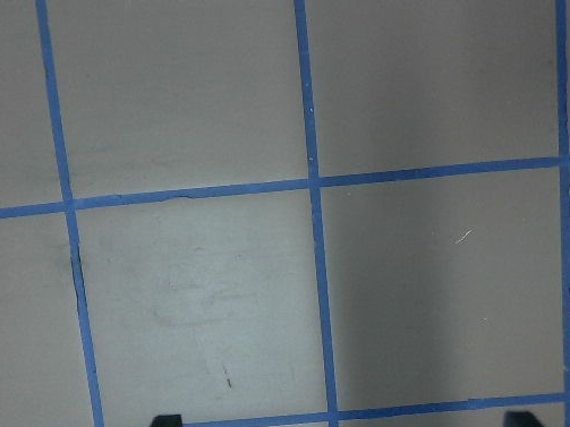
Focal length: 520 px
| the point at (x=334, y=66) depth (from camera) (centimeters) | 50 |
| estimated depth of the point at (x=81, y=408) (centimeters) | 54 |
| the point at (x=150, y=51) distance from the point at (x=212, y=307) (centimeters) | 25 |
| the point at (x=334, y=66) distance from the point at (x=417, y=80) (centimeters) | 8 |
